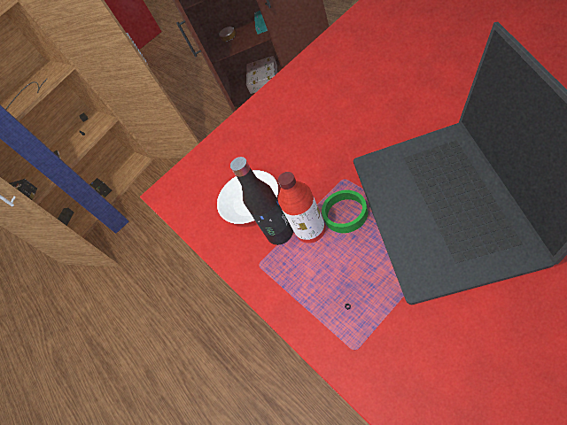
I need the actual distance from the laptop at 495,181 to the bottle at 262,204, not the on-screen one. (Unit: centimeters)
44.0
Depth estimate for point 117,134, please. (Unit: centimeters)
220.7
How far back is the laptop at 495,181 relative to point 550,211, as seen by the camera? (Unit: centimeters)
12.7
